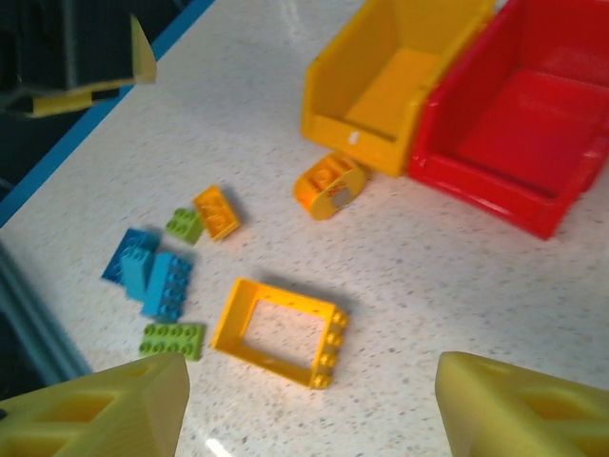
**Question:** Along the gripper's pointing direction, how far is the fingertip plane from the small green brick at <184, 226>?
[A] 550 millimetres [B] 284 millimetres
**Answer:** [B]

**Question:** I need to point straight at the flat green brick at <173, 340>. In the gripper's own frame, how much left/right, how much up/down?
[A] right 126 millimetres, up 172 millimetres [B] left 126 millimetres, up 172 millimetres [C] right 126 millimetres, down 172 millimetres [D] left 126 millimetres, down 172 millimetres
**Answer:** [D]

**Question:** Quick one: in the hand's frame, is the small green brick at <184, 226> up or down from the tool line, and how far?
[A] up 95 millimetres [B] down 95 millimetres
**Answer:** [B]

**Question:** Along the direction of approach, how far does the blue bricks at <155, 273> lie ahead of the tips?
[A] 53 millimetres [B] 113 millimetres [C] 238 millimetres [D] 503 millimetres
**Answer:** [C]

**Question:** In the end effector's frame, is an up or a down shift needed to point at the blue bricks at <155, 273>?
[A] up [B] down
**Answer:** [B]

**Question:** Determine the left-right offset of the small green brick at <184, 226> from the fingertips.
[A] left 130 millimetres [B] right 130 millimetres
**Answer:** [A]

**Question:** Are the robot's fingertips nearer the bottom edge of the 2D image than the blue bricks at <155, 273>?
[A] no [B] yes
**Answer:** [B]

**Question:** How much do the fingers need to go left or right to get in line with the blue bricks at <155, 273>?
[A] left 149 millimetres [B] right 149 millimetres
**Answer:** [A]

